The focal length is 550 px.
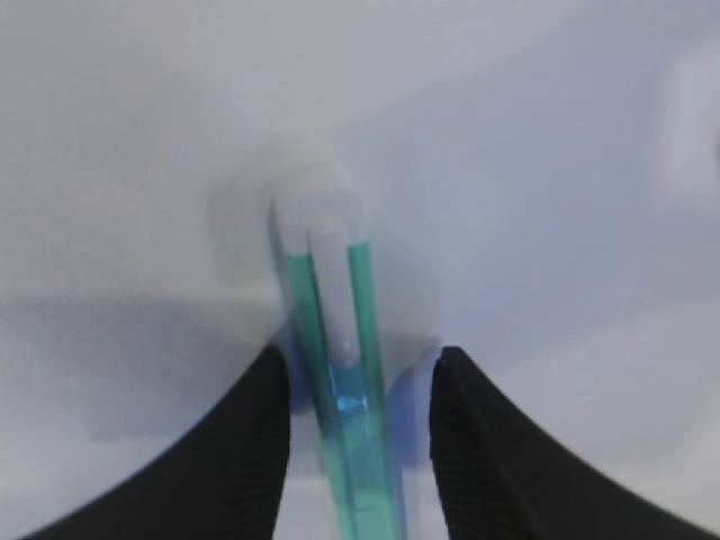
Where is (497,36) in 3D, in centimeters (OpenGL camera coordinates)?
(2.4, 3.7, -9.7)

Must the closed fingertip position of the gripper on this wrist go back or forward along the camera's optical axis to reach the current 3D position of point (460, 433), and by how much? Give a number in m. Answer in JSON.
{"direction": "back", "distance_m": 0.028}

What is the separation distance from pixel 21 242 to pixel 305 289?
50 millimetres

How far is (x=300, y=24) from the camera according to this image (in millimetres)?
91

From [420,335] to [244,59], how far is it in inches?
2.67

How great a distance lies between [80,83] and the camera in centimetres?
8.9

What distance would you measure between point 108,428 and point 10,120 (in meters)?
0.066

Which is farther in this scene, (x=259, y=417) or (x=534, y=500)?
(x=259, y=417)

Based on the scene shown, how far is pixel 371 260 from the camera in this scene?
11.1 centimetres

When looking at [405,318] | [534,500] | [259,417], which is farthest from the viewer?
[405,318]

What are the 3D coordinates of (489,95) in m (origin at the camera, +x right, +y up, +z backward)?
(0.023, 0.028, -0.102)

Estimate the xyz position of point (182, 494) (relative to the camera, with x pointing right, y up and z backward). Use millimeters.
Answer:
(-22, -30, -68)

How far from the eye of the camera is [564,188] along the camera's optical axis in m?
0.113

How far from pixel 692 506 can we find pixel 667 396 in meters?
0.053

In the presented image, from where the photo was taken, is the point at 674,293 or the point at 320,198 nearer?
the point at 320,198

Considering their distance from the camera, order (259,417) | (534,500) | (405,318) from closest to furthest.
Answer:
(534,500), (259,417), (405,318)

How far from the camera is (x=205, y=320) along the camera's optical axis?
11.1cm

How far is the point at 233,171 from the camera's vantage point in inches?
3.91

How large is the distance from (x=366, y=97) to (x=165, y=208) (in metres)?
0.041

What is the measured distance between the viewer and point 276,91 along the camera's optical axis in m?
0.095

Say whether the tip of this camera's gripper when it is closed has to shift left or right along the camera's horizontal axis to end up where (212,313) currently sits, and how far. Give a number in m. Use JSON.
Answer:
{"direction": "left", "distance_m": 0.029}

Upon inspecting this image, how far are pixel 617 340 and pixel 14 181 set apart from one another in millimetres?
131

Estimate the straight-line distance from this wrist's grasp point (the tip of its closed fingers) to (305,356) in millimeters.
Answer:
14

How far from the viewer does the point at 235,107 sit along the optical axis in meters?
0.095

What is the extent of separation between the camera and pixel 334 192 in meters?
0.095

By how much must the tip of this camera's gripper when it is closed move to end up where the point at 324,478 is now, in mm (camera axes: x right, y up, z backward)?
(-8, -31, -16)

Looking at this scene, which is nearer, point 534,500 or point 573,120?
point 534,500
